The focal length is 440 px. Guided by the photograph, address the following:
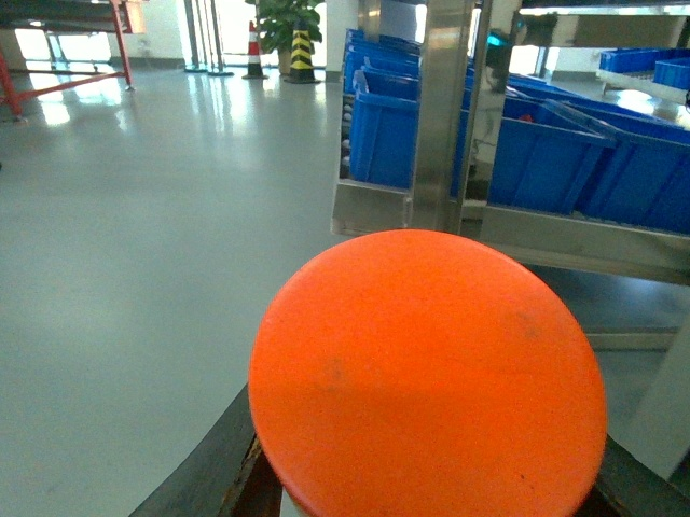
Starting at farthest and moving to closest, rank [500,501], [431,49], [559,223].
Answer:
[559,223] → [431,49] → [500,501]

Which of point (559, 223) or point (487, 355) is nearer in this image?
point (487, 355)

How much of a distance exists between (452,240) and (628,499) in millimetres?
48

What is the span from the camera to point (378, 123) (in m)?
0.77

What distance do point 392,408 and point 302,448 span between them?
1.4cm

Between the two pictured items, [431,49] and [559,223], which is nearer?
[431,49]

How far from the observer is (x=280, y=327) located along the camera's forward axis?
6.8 centimetres

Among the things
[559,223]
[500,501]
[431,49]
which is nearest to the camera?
[500,501]

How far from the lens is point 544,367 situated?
64 mm

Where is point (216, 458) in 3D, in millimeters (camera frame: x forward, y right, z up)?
(67, -21, -30)

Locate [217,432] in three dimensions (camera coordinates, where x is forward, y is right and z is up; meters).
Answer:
(0.073, -0.023, -0.028)

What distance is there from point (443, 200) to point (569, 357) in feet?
2.26

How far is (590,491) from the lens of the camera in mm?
65

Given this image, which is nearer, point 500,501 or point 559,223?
point 500,501

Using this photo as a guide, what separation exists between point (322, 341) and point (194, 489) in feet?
0.09

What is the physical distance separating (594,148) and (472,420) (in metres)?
0.88

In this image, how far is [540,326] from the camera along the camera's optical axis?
0.213 feet

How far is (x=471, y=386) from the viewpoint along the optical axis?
63mm

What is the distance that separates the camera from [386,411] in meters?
0.06

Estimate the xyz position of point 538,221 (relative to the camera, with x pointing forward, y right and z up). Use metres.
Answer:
(0.819, 0.352, 0.088)

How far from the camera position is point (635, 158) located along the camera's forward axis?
0.81 meters

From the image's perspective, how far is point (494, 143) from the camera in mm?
639

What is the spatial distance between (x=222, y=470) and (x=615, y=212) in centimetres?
99.2
